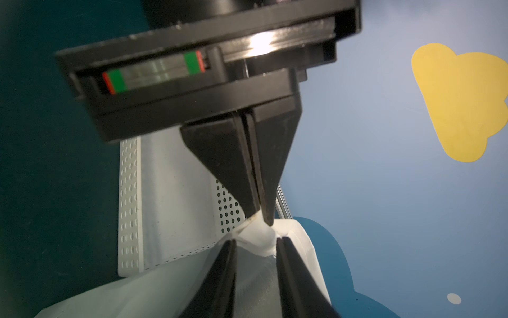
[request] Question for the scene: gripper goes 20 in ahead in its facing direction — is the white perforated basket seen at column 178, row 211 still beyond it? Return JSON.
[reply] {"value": false}
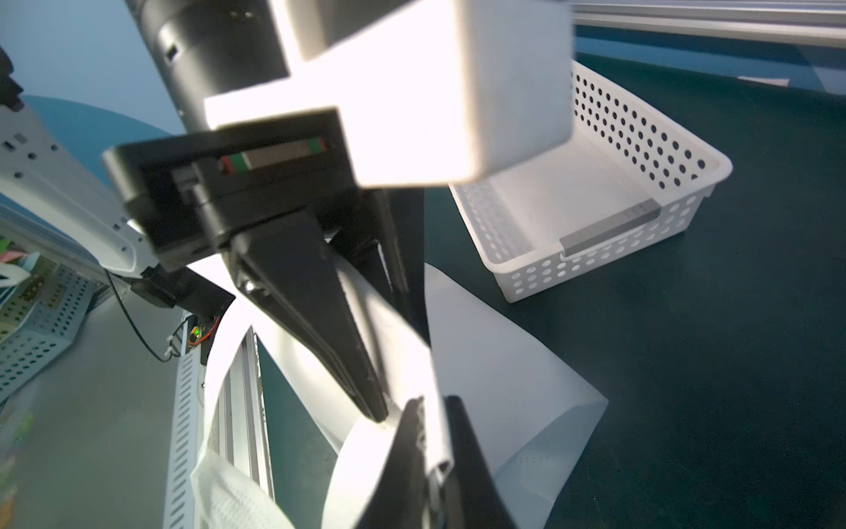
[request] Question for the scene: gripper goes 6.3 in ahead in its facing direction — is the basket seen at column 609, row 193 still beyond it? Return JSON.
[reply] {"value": true}
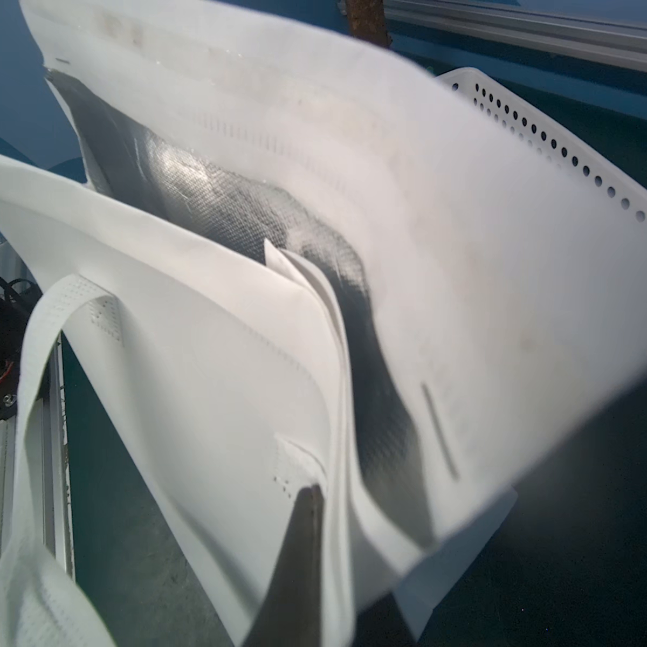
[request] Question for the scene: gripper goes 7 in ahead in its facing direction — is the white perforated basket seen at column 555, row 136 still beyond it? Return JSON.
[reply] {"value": true}
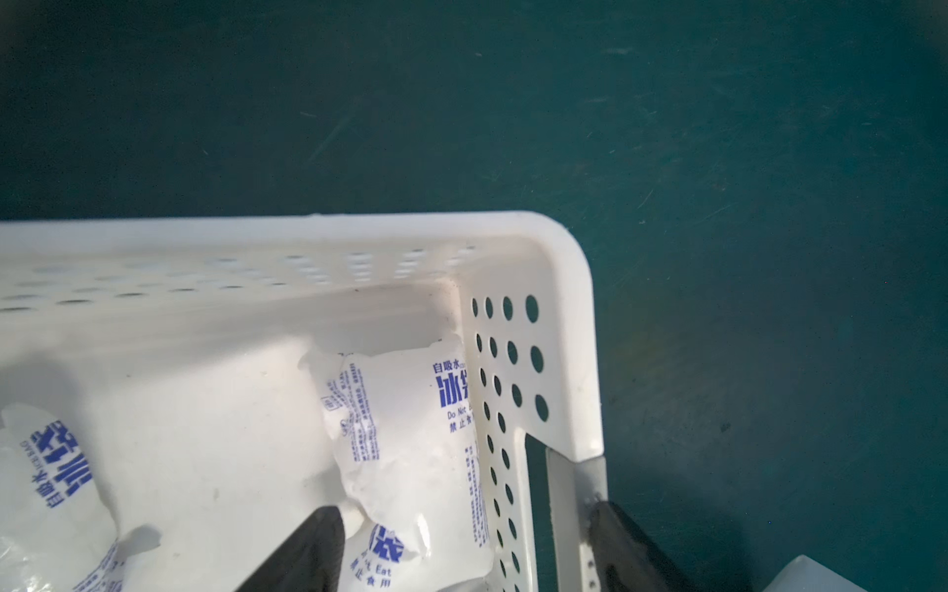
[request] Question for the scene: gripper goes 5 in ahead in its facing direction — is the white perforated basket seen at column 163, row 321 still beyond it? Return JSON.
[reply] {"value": false}
